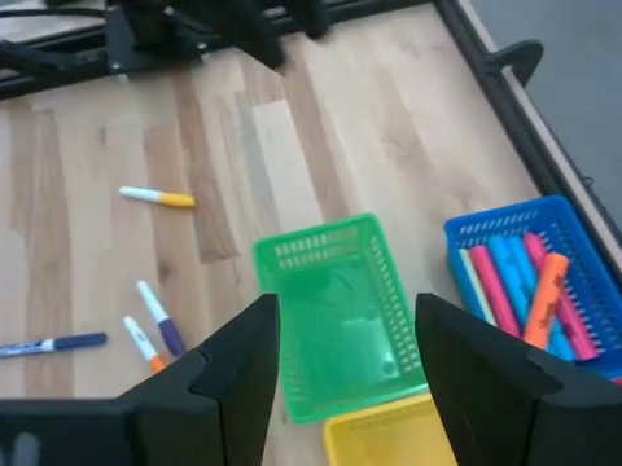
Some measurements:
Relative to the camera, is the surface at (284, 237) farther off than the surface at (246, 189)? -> No.
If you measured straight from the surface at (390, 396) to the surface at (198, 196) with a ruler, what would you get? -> Approx. 281 mm.
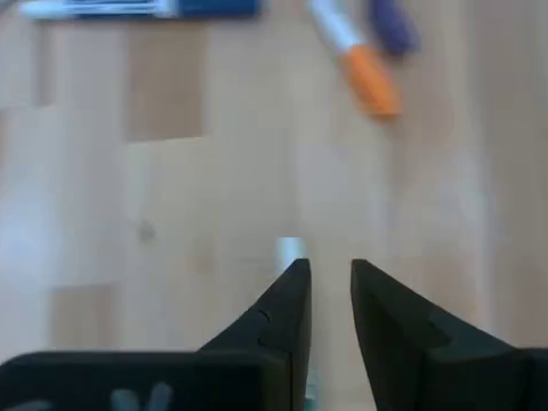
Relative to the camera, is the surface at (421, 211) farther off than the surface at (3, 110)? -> No.
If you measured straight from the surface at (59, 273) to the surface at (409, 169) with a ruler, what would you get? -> Approx. 186 mm.
